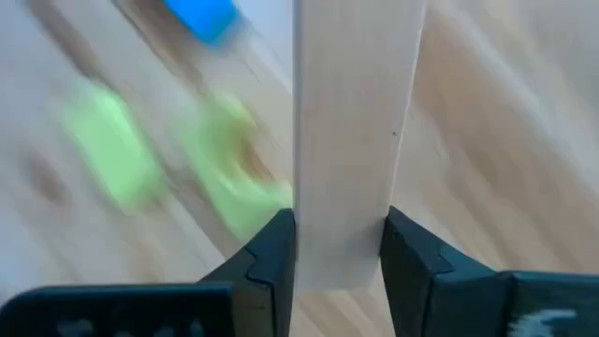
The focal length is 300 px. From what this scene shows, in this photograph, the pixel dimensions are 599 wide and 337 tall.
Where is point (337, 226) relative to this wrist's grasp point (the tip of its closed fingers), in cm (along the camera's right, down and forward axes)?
(0.0, -0.1, -1.7)

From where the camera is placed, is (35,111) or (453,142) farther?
(35,111)

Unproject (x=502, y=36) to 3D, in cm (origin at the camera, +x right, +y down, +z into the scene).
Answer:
(9.4, -6.3, 14.2)

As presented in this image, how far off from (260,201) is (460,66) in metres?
0.123

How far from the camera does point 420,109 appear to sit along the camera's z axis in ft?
0.495

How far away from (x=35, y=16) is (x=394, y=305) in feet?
0.793

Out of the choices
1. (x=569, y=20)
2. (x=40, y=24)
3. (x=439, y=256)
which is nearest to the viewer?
(x=439, y=256)

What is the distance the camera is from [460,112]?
148 millimetres

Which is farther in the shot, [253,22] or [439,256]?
[253,22]

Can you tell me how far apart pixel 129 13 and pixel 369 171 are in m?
0.167

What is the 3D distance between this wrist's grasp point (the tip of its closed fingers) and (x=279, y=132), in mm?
70

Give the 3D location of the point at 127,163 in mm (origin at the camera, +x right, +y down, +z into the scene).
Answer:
(-94, -3, 161)

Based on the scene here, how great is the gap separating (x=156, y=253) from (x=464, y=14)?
211 millimetres

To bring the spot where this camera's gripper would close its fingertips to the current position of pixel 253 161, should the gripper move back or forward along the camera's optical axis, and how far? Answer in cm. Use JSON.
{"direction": "forward", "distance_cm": 5.8}

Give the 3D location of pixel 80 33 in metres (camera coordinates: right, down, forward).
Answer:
(-0.129, -0.079, 0.173)

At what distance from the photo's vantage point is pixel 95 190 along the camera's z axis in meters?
0.184

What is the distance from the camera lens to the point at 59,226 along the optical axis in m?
0.191

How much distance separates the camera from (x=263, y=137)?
6.47 inches

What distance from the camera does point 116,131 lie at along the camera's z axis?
0.525 ft

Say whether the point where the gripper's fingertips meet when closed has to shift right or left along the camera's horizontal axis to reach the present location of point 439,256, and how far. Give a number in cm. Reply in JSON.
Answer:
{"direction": "right", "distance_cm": 2.1}

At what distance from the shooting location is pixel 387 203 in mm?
89

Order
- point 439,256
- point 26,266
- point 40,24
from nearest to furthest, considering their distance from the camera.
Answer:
point 439,256, point 40,24, point 26,266

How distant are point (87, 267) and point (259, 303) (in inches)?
7.48

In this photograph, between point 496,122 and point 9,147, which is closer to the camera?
point 496,122

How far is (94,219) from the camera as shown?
18.7 cm

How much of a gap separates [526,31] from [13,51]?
0.282 metres

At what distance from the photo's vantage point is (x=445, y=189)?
154mm
